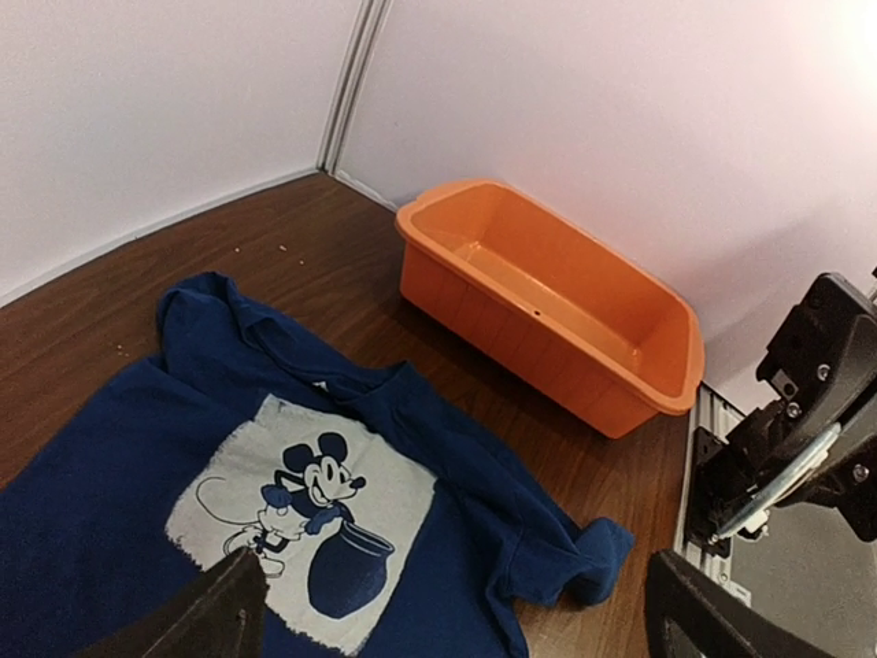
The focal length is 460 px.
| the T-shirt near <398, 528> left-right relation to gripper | left |
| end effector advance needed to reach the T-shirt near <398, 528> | 7 inches |
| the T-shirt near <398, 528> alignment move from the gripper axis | left: 2 inches / down: 7 inches |
